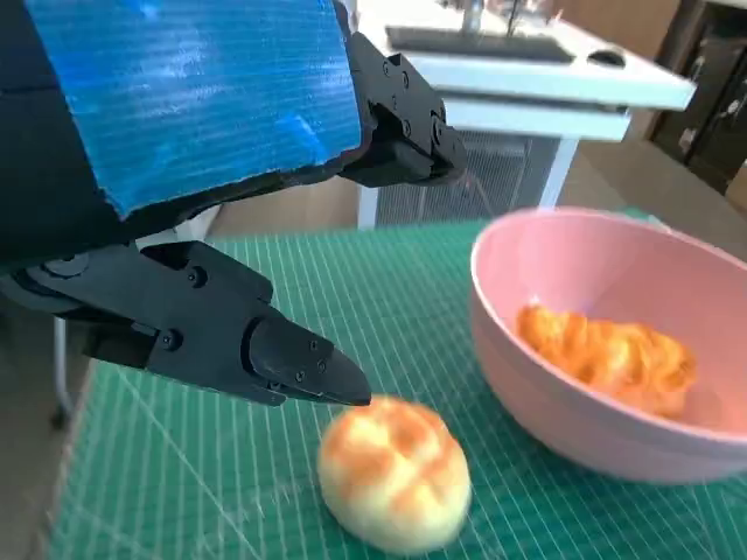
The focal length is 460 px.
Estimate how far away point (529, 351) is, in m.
0.208
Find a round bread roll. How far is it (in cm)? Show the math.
Position in the image: (395, 471)
Edges: (330, 509), (460, 447)
Size in pixels = √((460 − 330)² + (509 − 447)²) = 144 px
True size ≈ 7.1 cm
Distance from the camera = focal length × true size ÷ size in pixels = 460 × 7.1 ÷ 144 = 22.7 cm
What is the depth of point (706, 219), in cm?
209.8
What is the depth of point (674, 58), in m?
2.548
